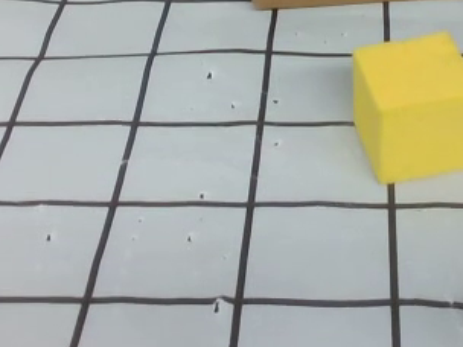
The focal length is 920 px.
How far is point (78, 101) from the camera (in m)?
0.361
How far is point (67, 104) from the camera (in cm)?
36.1
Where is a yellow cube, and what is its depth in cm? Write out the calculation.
Location: (416, 107)
Opposite edges: (405, 40), (430, 176)
Span in the image = sqrt((430 - 405)^2 + (176 - 40)^2) = 138 px
True span: about 4.8 cm
Distance = focal length * true span / span in the image = 920 * 4.8 / 138 = 32.0 cm
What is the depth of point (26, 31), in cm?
39.8
